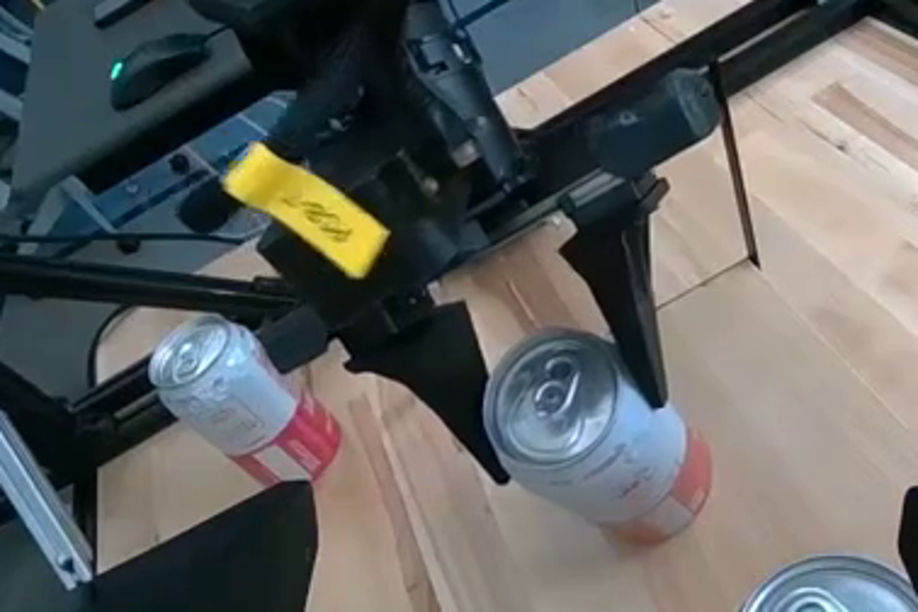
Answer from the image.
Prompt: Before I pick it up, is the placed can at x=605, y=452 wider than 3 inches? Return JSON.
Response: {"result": false}

